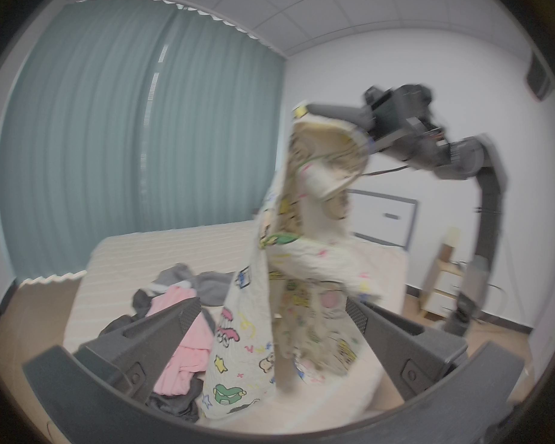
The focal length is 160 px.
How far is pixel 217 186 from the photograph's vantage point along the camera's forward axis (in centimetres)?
162.8

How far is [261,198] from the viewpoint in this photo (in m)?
2.19

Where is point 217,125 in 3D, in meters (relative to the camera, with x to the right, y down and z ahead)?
(-0.630, -1.024, 1.434)

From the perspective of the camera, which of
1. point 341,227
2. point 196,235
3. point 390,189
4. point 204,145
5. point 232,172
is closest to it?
point 341,227

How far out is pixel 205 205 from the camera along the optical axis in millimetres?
1566

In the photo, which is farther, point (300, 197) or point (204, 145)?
point (204, 145)

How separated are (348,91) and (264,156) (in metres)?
1.32

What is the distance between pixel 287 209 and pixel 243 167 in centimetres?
182.9

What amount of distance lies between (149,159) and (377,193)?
2.09 metres

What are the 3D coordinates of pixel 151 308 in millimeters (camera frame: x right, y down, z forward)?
(-322, 225, 297)

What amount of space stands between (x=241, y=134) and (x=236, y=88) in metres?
0.57

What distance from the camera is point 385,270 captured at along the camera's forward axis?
807 millimetres

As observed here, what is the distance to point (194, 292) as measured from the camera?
0.43m

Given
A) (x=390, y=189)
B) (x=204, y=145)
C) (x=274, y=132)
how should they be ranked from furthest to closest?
1. (x=274, y=132)
2. (x=204, y=145)
3. (x=390, y=189)

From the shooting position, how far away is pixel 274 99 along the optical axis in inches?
72.72

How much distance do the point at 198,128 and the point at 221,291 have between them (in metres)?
1.54

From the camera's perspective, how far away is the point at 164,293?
1.309 feet

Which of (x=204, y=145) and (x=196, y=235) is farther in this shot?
(x=204, y=145)

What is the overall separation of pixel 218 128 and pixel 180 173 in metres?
0.63

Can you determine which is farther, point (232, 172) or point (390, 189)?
point (232, 172)

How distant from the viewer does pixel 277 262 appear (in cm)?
13.5

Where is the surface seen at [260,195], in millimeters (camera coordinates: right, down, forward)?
(-245, -372, 2190)

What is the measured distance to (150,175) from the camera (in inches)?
43.18
